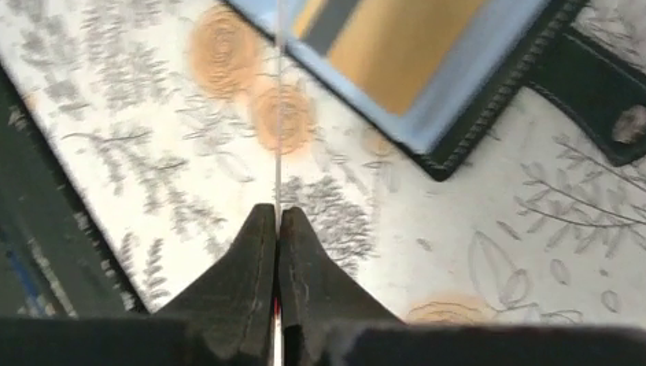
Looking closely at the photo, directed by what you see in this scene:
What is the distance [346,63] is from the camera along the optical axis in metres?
0.204

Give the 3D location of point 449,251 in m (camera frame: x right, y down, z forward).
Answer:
(0.042, 0.023, 0.203)

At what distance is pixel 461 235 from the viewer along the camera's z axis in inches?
7.90

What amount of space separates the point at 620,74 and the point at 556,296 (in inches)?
2.70

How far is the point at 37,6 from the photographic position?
1.003ft

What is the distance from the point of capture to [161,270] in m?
0.272

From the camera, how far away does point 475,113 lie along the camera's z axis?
18.9 centimetres

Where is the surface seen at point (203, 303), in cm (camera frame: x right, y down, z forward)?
(-1.7, 1.7, 8.4)

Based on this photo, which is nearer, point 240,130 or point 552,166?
point 552,166

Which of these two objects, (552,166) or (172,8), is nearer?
(552,166)

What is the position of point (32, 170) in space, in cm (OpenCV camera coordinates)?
(-16.0, -0.7, 31.5)

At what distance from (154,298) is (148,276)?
0.010 m

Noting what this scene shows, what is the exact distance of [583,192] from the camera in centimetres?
18.1

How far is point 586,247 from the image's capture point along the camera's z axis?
0.598 feet

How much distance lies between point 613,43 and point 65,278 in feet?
0.894

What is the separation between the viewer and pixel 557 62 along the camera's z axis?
0.588ft

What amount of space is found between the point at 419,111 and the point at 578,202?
0.054 m

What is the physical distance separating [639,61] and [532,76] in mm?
28

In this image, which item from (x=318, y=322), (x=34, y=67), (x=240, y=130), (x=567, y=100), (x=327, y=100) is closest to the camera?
(x=318, y=322)

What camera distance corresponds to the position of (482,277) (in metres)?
0.198

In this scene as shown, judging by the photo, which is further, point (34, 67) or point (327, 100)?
point (34, 67)

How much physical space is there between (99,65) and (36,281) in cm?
12.6

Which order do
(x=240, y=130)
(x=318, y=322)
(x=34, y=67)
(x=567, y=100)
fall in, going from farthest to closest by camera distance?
1. (x=34, y=67)
2. (x=240, y=130)
3. (x=567, y=100)
4. (x=318, y=322)
